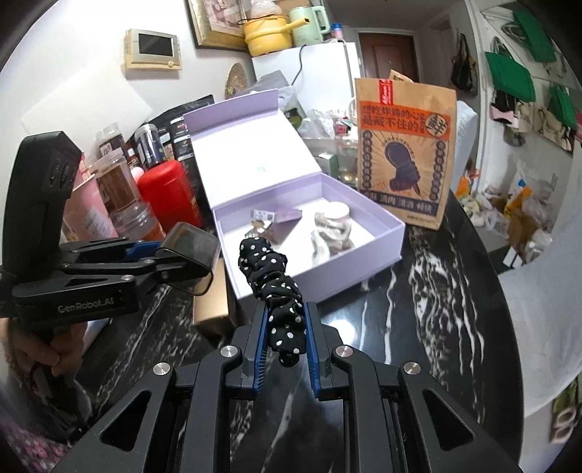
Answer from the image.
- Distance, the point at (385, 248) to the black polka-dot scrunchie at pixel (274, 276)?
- 0.187 meters
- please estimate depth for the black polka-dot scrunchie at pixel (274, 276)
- 0.132 meters
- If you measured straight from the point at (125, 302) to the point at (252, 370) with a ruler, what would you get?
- 0.072 meters
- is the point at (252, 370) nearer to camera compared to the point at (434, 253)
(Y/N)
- Y
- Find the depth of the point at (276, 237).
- 0.362 meters
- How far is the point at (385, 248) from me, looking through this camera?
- 0.263 meters
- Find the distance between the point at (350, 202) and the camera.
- 0.364 meters
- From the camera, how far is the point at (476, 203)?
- 1.387 meters
